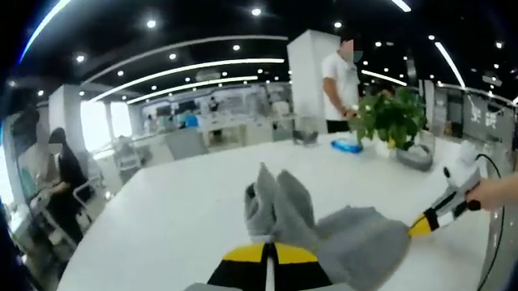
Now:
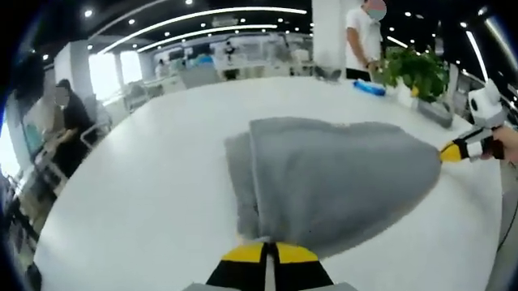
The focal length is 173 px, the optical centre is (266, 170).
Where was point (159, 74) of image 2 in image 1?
[148, 129]
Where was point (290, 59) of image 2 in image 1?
[272, 113]
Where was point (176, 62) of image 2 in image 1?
[163, 119]
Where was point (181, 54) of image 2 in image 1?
[167, 110]
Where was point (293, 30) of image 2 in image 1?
[273, 79]
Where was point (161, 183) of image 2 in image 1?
[160, 286]
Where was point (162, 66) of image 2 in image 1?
[150, 120]
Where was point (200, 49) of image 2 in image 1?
[186, 105]
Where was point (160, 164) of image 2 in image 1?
[156, 265]
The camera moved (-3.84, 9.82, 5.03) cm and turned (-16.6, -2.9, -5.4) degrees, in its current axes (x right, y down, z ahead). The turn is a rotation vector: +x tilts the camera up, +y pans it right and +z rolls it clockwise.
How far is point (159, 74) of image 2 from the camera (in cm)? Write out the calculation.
Match in image 1: (148, 129)
Lens distortion: too large to triangulate
Depth by eye ≈ 377.8 cm
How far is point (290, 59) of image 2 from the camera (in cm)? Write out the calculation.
Match in image 1: (272, 113)
Lens distortion: too large to triangulate
Depth by eye ≈ 256.5 cm
